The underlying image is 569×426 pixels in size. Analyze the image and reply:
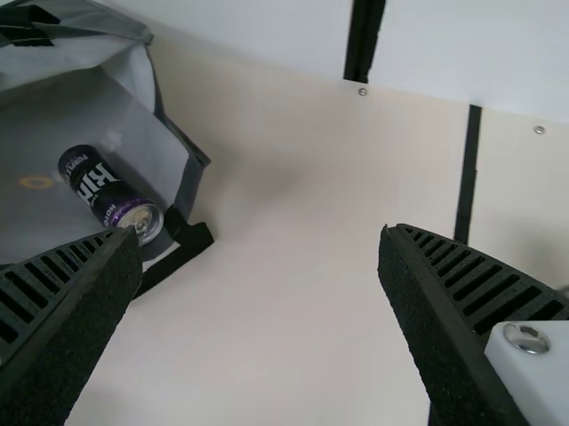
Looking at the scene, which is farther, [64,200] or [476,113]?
[476,113]

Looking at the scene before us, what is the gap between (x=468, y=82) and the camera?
1.607 feet

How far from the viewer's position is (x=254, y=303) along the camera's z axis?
0.416 metres

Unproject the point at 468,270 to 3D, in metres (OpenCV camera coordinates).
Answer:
(0.046, 0.014, 0.087)

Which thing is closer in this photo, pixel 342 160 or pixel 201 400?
pixel 201 400

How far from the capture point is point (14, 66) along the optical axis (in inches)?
10.38

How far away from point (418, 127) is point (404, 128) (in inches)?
0.77

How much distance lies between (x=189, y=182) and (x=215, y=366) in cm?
20.6

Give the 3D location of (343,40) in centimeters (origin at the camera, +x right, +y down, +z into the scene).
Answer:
(8.3, -24.4, 49.2)

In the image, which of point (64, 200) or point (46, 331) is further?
point (64, 200)

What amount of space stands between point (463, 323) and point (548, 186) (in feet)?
1.657

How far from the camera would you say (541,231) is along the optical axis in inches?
17.19

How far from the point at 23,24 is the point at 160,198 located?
0.200 metres

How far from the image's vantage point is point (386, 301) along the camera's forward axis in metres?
0.410

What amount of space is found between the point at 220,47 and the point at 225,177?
241 mm

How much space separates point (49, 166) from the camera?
1.499ft

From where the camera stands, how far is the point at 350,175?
0.481 m

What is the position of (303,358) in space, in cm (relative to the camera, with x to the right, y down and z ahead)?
(2.1, 16.3, 38.9)

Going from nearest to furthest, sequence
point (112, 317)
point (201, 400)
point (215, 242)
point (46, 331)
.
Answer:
1. point (46, 331)
2. point (112, 317)
3. point (201, 400)
4. point (215, 242)

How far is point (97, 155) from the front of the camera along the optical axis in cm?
41.7

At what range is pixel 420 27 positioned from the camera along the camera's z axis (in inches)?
17.31

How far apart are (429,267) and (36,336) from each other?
0.089 metres

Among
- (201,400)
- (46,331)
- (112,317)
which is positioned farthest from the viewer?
(201,400)
